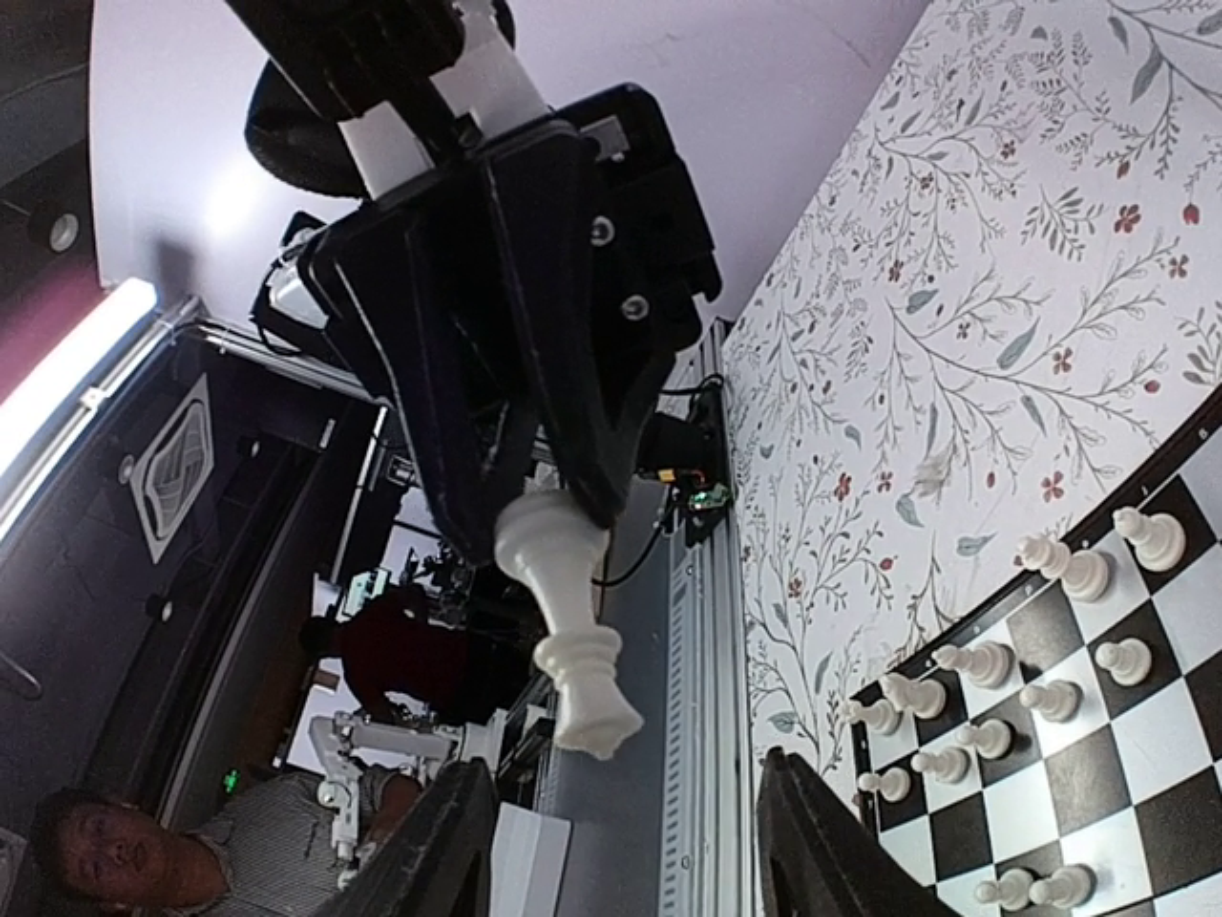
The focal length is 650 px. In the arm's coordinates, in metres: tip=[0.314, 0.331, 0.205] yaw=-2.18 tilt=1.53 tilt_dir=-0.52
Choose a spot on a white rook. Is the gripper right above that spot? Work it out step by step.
White rook: at (548, 545)
Where the gripper would land: (1171, 822)
Gap right in the image ~ 0.023 m, ignoring height (the point only appears left of the landing spot because of the viewpoint)
Gap up in the image ~ 0.022 m
Image right, in the arm's axes = (cos(yaw), sin(yaw)) = (cos(-2.18), sin(-2.18)) = (-0.572, -0.820)
Image up, in the arm's axes = (-sin(yaw), cos(yaw)) = (0.820, -0.572)
Move = gap right * image right + gap up * image up = 0.023 * (-0.572, -0.820) + 0.022 * (0.820, -0.572) = (0.005, -0.031) m
Target = tip + move = (0.314, 0.331) + (0.005, -0.031) = (0.319, 0.300) m
Distance to move = sqrt(0.005**2 + (-0.031)**2) = 0.031 m
Lined up (within 0.02 m)? 0.031 >= 0.02, so no
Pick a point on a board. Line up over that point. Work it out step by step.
Board: at (1110, 791)
Where the gripper would land: (1171, 822)
Gap right in the image ~ -0.008 m
Gap up in the image ~ 0.019 m
Image right, in the arm's axes = (cos(yaw), sin(yaw)) = (cos(-2.18), sin(-2.18)) = (-0.572, -0.820)
Image up, in the arm's axes = (-sin(yaw), cos(yaw)) = (0.820, -0.572)
Move = gap right * image right + gap up * image up = -0.008 * (-0.572, -0.820) + 0.019 * (0.820, -0.572) = (0.020, -0.004) m
Target = tip + move = (0.314, 0.331) + (0.020, -0.004) = (0.334, 0.327) m
Distance to move = sqrt(0.020**2 + (-0.004)**2) = 0.02040 m
Lined up before moving (within 0.02 m)? 0.02040 >= 0.02, so no
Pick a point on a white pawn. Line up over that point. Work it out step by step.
White pawn: at (1127, 660)
Where the gripper would land: (1171, 822)
Gap right in the image ~ 0.024 m, ignoring height (the point only appears left of the landing spot because of the viewpoint)
Gap up in the image ~ 0.049 m
Image right, in the arm's axes = (cos(yaw), sin(yaw)) = (cos(-2.18), sin(-2.18)) = (-0.572, -0.820)
Image up, in the arm's axes = (-sin(yaw), cos(yaw)) = (0.820, -0.572)
Move = gap right * image right + gap up * image up = 0.024 * (-0.572, -0.820) + 0.049 * (0.820, -0.572) = (0.026, -0.048) m
Target = tip + move = (0.314, 0.331) + (0.026, -0.048) = (0.340, 0.283) m
Distance to move = sqrt(0.026**2 + (-0.048)**2) = 0.055 m
Lined up before moving (within 0.02 m)? 0.055 >= 0.02, so no
